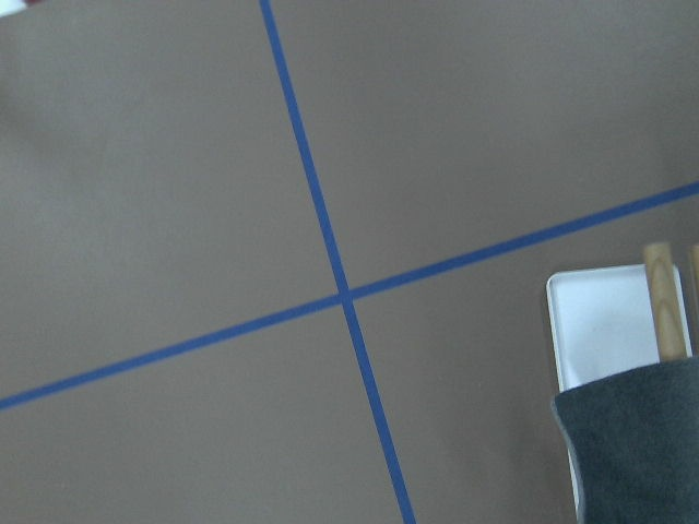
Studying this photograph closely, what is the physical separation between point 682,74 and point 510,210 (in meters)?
0.214

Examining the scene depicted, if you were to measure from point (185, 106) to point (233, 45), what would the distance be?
8.6cm

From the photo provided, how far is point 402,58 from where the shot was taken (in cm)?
53.1

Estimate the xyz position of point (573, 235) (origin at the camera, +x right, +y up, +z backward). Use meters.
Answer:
(0.210, 0.028, -0.476)

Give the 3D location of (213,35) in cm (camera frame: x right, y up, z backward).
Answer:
(-15.2, 25.5, -56.4)

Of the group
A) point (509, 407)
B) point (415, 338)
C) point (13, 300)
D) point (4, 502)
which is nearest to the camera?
point (509, 407)

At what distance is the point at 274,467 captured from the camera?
47.3cm

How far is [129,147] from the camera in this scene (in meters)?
0.556

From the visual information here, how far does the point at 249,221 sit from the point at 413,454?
0.917 ft

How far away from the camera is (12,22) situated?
24.13 inches

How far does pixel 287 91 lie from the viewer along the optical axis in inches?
21.10

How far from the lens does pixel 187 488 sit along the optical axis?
48.4 cm

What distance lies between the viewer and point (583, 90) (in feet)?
1.645

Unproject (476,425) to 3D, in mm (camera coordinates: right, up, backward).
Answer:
(113, -143, -453)

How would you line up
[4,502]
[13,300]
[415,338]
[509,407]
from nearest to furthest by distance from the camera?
1. [509,407]
2. [415,338]
3. [4,502]
4. [13,300]

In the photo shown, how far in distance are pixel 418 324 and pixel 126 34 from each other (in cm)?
46.6

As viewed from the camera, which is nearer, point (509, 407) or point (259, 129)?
point (509, 407)

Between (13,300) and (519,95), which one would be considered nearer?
(519,95)

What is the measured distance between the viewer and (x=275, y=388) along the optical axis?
49.6cm

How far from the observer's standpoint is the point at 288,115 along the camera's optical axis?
536mm

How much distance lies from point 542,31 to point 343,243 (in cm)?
29.8

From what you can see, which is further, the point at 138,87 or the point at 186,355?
the point at 138,87

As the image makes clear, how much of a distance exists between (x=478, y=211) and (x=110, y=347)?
39.8cm
